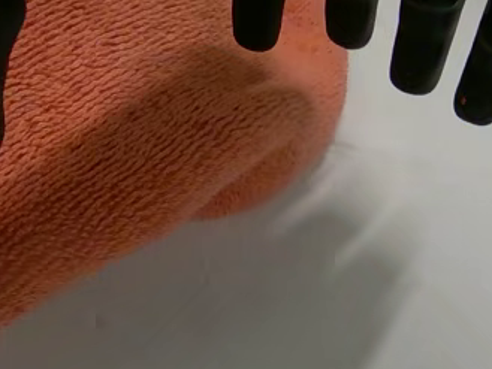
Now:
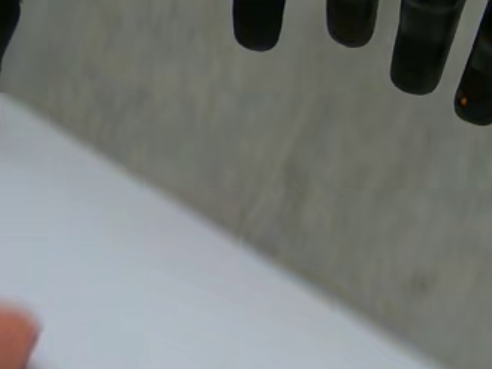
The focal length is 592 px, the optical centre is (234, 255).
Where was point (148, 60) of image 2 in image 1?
out of view
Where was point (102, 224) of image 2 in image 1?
out of view
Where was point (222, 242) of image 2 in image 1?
out of view
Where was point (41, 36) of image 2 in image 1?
out of view
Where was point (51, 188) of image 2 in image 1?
out of view
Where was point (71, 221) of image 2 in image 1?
out of view
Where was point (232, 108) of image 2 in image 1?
out of view
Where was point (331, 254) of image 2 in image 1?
out of view
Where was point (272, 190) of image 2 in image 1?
out of view
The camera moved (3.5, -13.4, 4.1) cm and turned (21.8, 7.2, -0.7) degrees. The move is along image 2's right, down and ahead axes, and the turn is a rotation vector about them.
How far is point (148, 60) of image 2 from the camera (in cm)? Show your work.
In image 1: out of view, so can't triangulate
Depth by eye ≈ 75.5 cm
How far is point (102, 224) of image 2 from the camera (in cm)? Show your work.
In image 1: out of view, so can't triangulate
Depth by eye ≈ 60.4 cm
